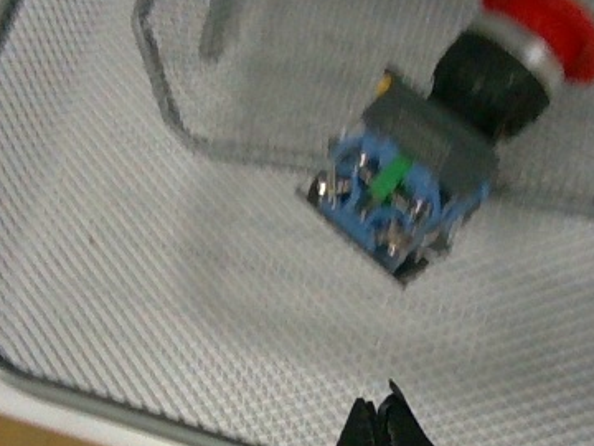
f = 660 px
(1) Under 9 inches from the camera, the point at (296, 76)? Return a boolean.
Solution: false
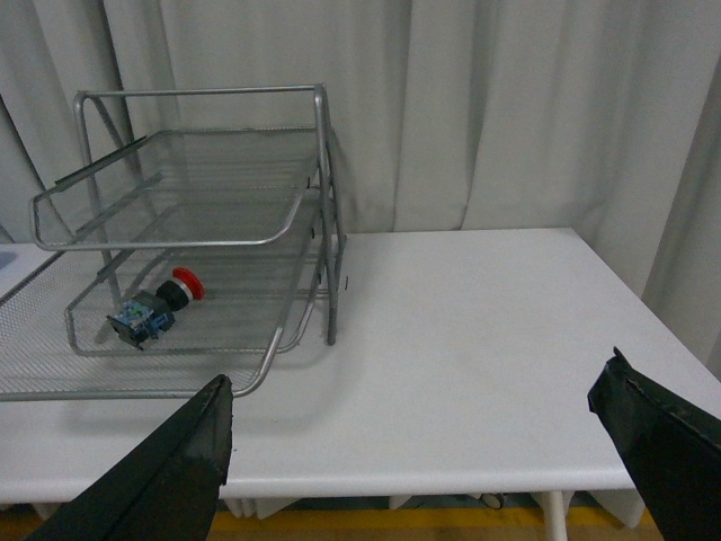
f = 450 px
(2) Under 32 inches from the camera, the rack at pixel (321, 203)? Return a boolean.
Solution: true
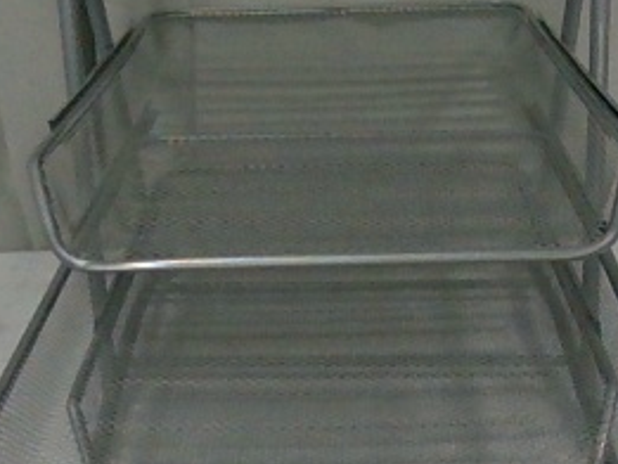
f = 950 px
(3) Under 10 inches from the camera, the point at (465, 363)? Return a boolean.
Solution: false
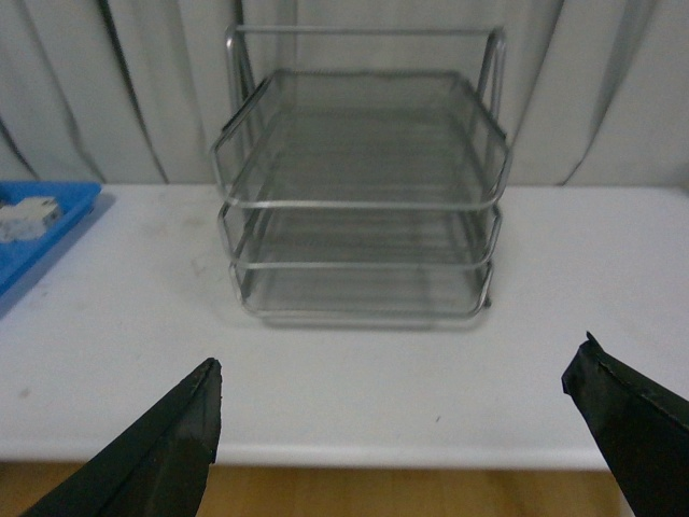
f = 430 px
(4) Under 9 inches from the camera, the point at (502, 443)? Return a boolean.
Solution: false
